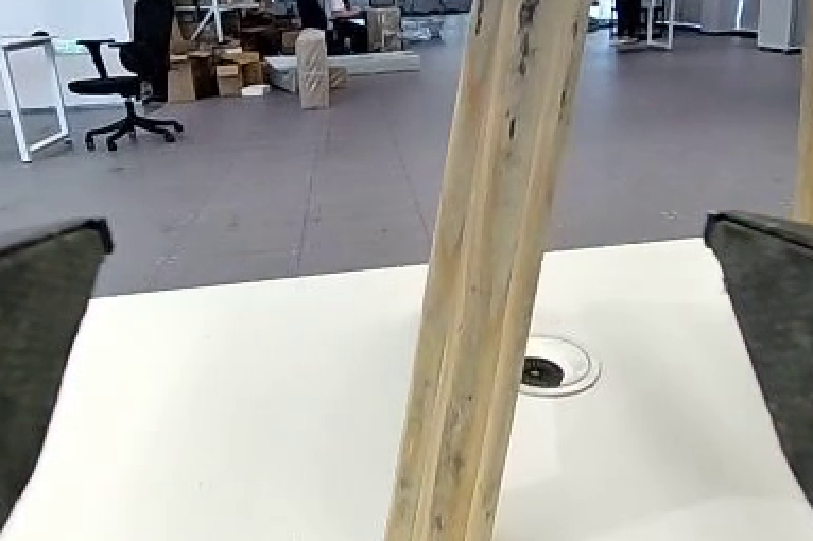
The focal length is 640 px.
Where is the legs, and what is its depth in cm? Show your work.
Position in the image: (489, 257)
Edges: (433, 238), (542, 257)
Size in the image = sqrt((542 - 433)**2 + (257 - 238)**2) = 111 px
Physical size ~ 3.6 cm
Depth = focal length * physical size / size in the image = 640 * 3.6 / 111 = 20.8 cm
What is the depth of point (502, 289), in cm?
21.0
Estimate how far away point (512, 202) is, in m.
0.201
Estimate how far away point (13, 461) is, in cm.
7.4
